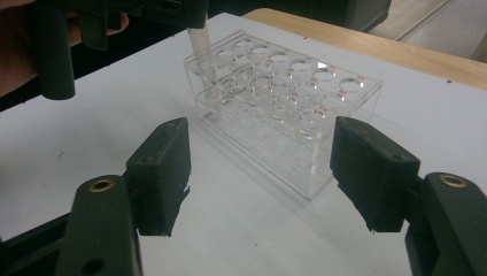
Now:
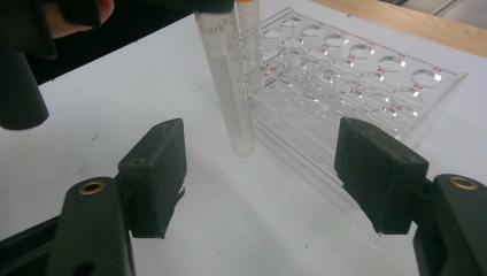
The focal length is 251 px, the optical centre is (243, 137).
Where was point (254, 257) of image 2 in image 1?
[207, 257]
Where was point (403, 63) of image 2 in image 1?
[334, 74]
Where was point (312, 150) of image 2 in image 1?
[266, 156]
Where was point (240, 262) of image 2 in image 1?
[194, 263]
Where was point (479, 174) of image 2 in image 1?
hidden
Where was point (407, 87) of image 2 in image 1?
[335, 93]
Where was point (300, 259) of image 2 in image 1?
[250, 256]
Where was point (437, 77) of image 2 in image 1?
[361, 84]
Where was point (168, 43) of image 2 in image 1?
[139, 65]
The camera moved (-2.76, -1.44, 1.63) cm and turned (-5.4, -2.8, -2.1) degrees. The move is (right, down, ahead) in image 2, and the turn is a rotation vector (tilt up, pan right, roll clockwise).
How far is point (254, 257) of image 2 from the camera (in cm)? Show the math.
In image 1: (207, 257)
Lens distortion: small
Corrected for the turn = (207, 257) rotated by (5.4, 2.8, 2.1) degrees = (217, 227)
Disparity in x = 217 - 254 = -37 px
Pixels from centre = 217 - 243 = -26 px
Depth = (focal length × move right - pixels from centre × move ahead) / disparity = (251 × (-2.76) - (-26) × 1.63) / (-37) = (-692.76 - (-42.38)) / (-37) = -650.38 / (-37) = 17.6 cm
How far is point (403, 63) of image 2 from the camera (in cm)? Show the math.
In image 1: (334, 74)
Lens distortion: small
Corrected for the turn = (334, 74) rotated by (5.4, 2.8, 2.1) degrees = (354, 50)
Disparity in x = 354 - 403 = -49 px
Pixels from centre = 354 - 243 = 111 px
Depth = (focal length × move right - pixels from centre × move ahead) / disparity = (251 × (-2.76) - 111 × 1.63) / (-49) = (-692.76 - 180.93) / (-49) = -873.69 / (-49) = 17.8 cm
